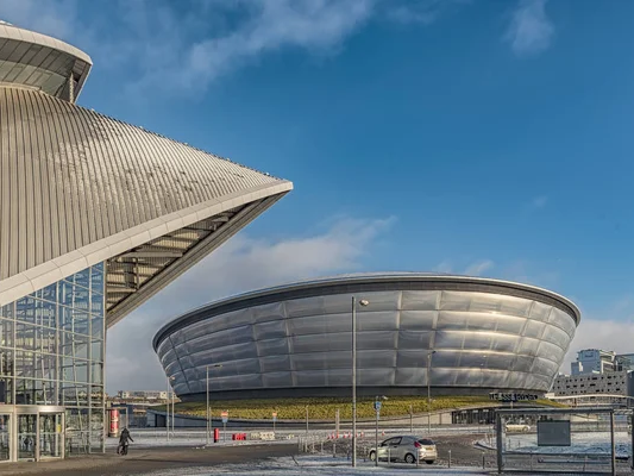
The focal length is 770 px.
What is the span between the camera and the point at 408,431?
78239mm

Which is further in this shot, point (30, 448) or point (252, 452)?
point (252, 452)

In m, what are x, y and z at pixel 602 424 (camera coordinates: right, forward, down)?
(11.01, 30.01, 7.18)

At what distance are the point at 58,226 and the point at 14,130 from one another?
7.23 meters

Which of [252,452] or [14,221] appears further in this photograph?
[252,452]

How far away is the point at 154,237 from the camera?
124ft

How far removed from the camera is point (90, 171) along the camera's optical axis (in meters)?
39.1

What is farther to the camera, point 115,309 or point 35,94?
point 115,309

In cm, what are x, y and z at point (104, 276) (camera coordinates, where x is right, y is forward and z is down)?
(-1202, 4339, 218)

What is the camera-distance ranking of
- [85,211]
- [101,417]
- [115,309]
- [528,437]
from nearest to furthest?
1. [528,437]
2. [85,211]
3. [101,417]
4. [115,309]

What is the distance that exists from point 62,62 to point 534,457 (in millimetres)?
35775

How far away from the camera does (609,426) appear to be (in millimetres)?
28995

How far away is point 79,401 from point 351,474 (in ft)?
60.4

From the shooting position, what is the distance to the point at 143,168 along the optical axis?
42.1m

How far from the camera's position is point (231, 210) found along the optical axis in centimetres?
4769

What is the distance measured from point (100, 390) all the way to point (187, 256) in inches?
505

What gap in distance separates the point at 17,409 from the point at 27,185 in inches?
426

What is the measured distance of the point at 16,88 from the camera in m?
44.4

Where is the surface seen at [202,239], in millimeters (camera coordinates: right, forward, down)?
(-7760, 52339, 121)

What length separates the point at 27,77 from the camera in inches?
1793

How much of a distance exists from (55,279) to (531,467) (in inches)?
828

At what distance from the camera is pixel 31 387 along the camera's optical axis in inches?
1500

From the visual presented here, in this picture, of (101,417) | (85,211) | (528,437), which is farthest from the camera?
(101,417)
